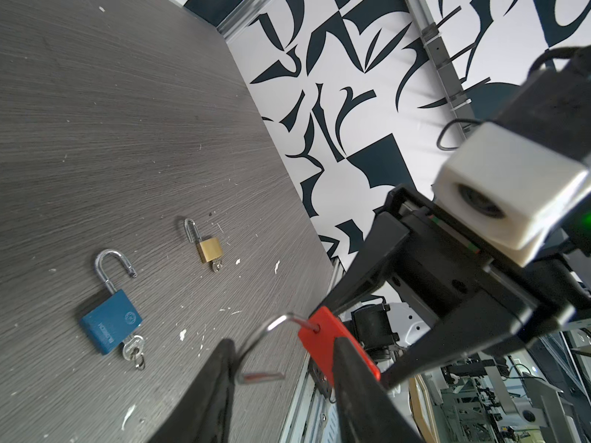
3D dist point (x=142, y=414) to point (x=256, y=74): 77.7 cm
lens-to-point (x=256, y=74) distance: 73.5 cm
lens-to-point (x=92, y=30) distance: 29.7 cm
